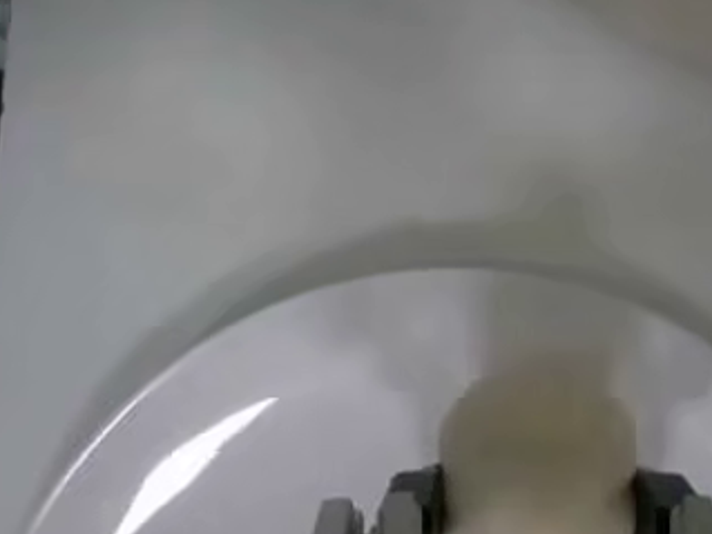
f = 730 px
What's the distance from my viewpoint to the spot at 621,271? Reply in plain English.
The camera sees the spot at 621,271 at a depth of 28.2 cm.
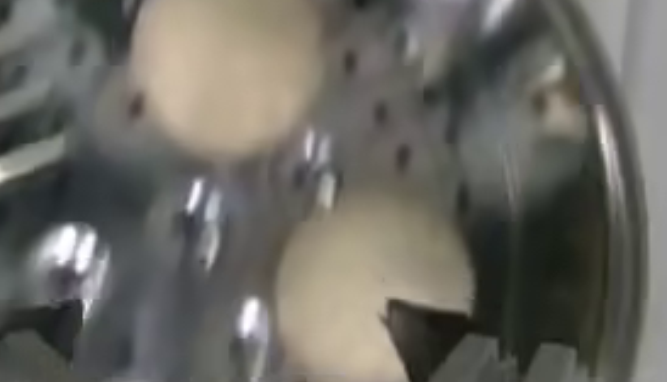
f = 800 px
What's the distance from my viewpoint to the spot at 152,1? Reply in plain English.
The camera sees the spot at 152,1 at a depth of 29.1 cm.
